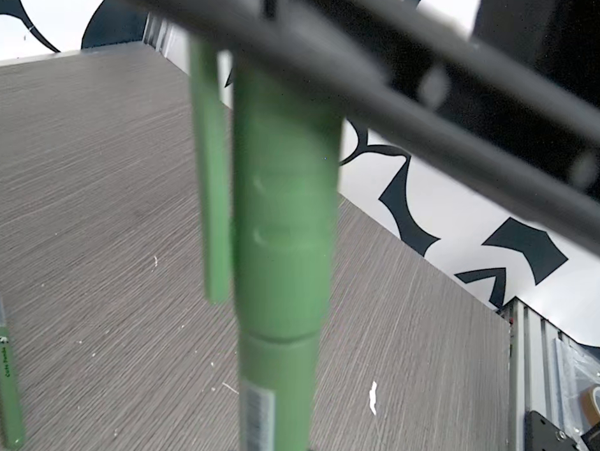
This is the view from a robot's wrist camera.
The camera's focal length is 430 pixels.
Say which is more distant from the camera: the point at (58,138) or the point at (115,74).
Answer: point at (115,74)
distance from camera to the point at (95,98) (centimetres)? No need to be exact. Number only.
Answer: 55
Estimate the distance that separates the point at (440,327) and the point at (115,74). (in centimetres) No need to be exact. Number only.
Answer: 56
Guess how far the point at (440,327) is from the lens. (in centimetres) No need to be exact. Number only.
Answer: 57
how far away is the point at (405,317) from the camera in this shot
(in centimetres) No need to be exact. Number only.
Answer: 55
